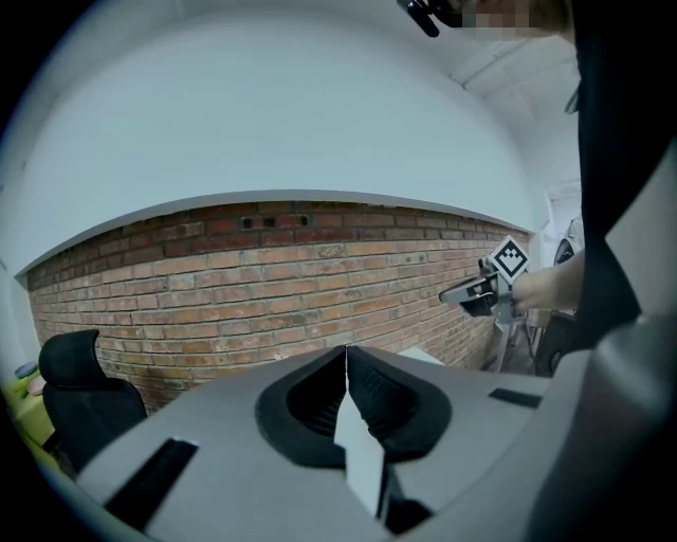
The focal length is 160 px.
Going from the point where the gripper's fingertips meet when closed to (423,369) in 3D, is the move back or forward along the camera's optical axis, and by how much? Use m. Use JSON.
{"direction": "back", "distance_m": 0.042}

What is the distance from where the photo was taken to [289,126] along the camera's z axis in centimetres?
37.5

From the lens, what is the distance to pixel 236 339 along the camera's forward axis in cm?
48.8

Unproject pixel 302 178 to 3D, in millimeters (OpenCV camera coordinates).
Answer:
(-109, -256, 402)

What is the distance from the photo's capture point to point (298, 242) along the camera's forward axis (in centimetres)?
55.0

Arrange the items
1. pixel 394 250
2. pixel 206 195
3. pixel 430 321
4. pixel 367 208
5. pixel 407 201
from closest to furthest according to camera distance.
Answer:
pixel 206 195
pixel 407 201
pixel 367 208
pixel 394 250
pixel 430 321

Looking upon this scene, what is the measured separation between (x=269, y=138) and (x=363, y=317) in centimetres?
71.1

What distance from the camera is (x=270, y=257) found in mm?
522

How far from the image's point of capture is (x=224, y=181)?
33.6 centimetres

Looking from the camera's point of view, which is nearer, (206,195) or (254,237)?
(206,195)

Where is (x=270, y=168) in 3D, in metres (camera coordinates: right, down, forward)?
(-0.193, -0.277, 0.372)

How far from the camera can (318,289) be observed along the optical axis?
1.905 ft

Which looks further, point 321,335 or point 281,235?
point 321,335

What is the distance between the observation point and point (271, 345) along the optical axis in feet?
1.736

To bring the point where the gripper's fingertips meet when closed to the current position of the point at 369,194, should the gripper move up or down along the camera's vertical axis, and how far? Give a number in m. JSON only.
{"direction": "up", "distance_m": 0.300}

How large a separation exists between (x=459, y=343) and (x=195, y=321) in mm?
1468

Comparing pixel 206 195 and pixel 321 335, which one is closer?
pixel 206 195

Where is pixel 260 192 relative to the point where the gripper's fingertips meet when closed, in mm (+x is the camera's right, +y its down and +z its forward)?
(-227, -267, 273)

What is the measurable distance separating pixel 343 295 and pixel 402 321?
335 millimetres

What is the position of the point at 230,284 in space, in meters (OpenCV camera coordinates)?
(-0.379, 0.048, 0.481)

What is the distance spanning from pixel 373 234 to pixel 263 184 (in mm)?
444

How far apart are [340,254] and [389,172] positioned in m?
0.350

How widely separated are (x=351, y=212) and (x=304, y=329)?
48.9cm

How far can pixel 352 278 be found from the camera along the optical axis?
2.044ft

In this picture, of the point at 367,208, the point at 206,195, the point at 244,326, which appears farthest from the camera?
the point at 367,208

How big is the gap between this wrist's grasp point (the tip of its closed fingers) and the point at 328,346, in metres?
0.553

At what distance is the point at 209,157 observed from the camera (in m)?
0.312
